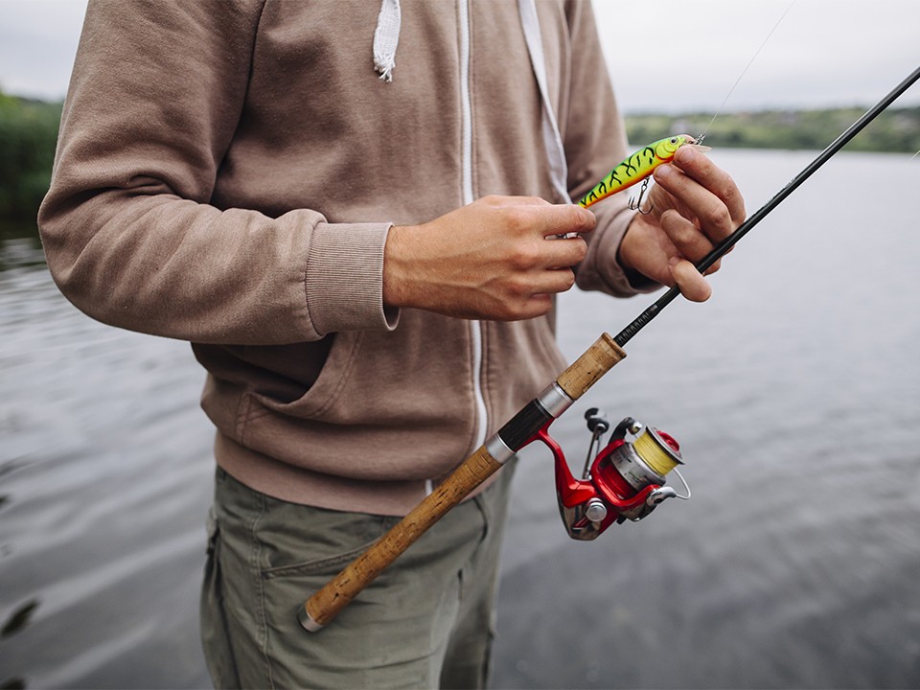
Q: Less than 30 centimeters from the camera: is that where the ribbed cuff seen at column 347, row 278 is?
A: no
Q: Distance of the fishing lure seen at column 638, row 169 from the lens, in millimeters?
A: 706 millimeters
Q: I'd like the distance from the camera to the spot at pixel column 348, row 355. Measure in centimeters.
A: 75.1 centimeters
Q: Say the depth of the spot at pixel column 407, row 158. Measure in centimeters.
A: 75.8 centimeters
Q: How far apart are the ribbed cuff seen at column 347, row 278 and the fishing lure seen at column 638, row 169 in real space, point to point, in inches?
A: 9.9 inches
